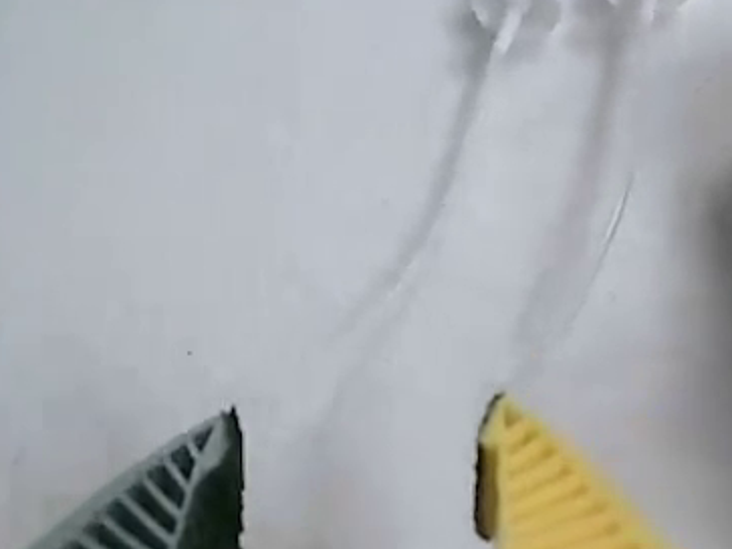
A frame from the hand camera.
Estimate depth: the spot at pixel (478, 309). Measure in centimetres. Roughly 22.1 cm from the viewpoint.
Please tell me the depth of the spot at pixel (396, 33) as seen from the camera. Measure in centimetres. 27.9 cm or so.
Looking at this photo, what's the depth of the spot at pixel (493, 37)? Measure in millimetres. It's 267 mm away.
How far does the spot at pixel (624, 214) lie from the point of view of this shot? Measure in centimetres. Its depth is about 22.4 cm.
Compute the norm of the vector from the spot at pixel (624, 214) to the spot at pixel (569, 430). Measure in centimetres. That's roughly 5.7 cm.
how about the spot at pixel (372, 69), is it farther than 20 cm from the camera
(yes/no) Yes.
